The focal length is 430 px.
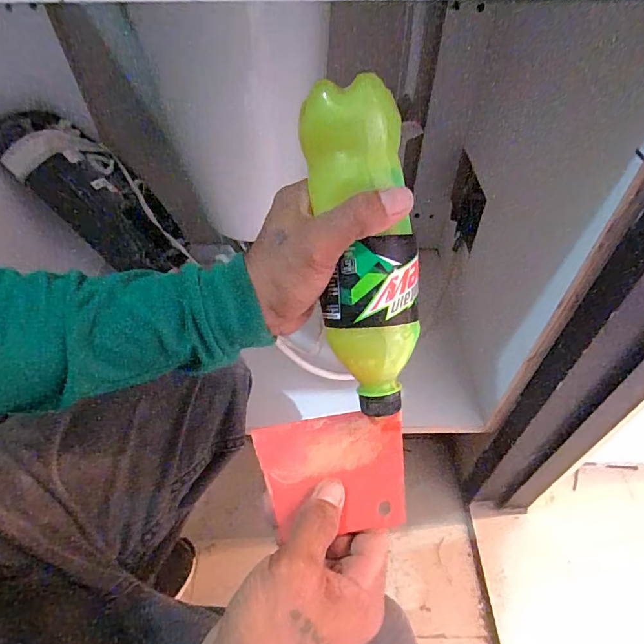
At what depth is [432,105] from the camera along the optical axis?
58.3 cm

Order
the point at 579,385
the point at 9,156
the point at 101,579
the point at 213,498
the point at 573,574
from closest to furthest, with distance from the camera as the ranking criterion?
1. the point at 101,579
2. the point at 579,385
3. the point at 9,156
4. the point at 573,574
5. the point at 213,498

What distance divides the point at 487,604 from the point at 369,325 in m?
0.569

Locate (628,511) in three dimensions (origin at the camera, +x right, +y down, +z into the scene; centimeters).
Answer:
(50.5, 31.2, 69.0)

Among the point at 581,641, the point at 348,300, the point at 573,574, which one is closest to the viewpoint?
the point at 348,300

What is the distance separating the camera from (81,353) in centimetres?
27.4

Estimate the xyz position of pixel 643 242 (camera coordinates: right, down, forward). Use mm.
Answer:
(238, -59, 313)

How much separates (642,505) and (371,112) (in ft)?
2.612

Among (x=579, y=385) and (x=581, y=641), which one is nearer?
(x=579, y=385)

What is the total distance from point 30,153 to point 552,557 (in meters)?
0.903

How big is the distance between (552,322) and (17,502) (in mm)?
501

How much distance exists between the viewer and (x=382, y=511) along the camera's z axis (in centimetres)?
28.5

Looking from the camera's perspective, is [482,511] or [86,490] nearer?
[86,490]

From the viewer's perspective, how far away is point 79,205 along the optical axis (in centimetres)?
57.1

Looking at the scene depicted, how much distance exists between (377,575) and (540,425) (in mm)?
326

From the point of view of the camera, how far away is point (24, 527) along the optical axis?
1.141 ft

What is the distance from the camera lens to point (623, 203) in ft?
1.012

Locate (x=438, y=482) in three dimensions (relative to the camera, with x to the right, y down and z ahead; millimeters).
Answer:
(199, 273, 717)

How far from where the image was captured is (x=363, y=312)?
10.61 inches

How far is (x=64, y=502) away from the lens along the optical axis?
1.190 ft

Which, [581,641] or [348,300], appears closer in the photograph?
[348,300]

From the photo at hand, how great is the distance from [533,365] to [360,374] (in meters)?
0.262

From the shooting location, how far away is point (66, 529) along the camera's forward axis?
35.8 cm
